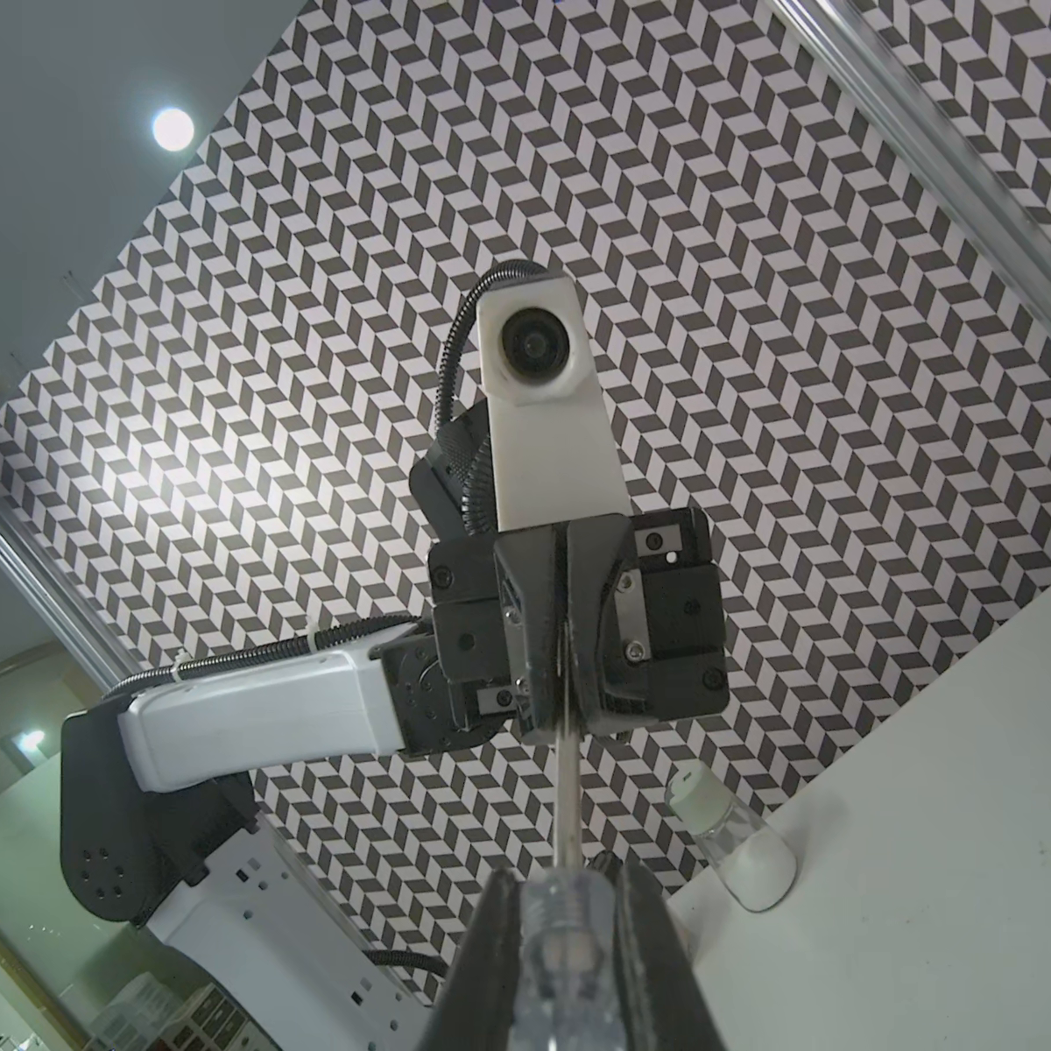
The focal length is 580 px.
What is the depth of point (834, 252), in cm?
58.2
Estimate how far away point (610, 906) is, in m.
0.083
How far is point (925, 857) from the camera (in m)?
0.407
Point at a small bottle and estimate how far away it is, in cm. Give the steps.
Pixel: (752, 859)
Edges: (703, 852), (755, 813)
Apparent span = sqrt((755 - 703)**2 + (852 - 813)**2) = 65 px
Physical span ~ 5.4 cm
Distance = focal length * physical span / apparent span = 580 * 5.4 / 65 = 48.2 cm
